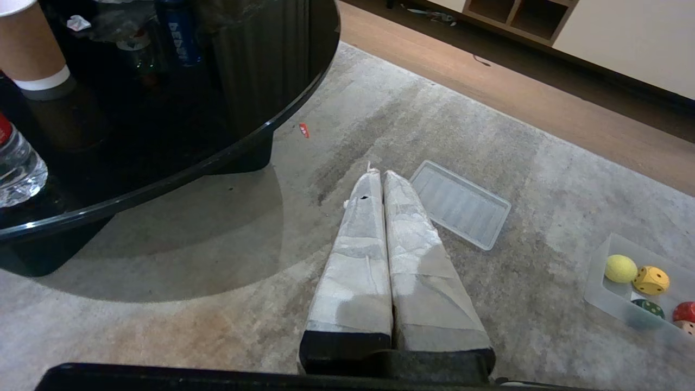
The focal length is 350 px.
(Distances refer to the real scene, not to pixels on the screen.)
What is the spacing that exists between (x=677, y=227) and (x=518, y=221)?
475 millimetres

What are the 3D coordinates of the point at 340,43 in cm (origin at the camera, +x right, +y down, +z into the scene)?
(-2.9, -62.7, 139.9)

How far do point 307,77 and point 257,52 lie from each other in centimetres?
9.5

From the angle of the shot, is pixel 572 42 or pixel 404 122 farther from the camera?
pixel 572 42

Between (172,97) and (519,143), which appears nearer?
(172,97)

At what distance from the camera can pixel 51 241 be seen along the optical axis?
0.673 metres

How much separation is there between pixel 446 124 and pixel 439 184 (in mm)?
272

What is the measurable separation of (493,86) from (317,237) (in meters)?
0.945

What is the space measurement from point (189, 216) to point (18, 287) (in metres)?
0.346

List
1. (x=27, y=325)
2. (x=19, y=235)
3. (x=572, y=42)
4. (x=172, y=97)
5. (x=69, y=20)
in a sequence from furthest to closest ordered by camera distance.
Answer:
1. (x=572, y=42)
2. (x=27, y=325)
3. (x=69, y=20)
4. (x=172, y=97)
5. (x=19, y=235)

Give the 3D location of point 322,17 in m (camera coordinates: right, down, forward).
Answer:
(-0.044, -0.316, 0.603)

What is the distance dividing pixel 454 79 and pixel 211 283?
3.641 ft

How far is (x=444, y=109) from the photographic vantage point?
47.25 inches

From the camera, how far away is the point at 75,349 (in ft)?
2.121

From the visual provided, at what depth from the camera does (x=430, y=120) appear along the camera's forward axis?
45.43 inches

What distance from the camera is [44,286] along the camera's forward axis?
71.1cm

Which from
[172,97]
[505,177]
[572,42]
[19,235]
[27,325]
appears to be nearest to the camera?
[19,235]

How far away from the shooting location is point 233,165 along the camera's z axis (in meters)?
0.900

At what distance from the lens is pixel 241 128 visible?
0.418 m

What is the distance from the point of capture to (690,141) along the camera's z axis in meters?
1.228

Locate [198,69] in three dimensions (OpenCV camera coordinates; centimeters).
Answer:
(-20.7, -18.3, 48.6)

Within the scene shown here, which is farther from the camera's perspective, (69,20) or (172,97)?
(69,20)

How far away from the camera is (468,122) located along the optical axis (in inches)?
45.92
